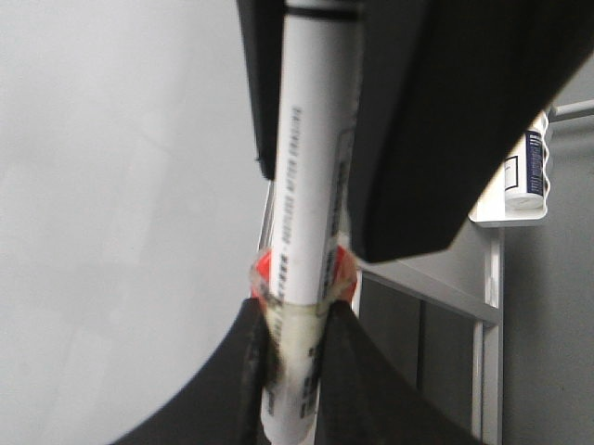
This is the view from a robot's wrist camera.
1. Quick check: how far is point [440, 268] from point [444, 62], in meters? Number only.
0.455
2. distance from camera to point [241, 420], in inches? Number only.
2.6
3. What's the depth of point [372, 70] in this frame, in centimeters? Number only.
6.0
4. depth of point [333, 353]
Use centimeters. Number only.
9.3
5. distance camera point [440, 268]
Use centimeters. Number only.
48.1
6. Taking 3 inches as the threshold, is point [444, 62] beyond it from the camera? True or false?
False.
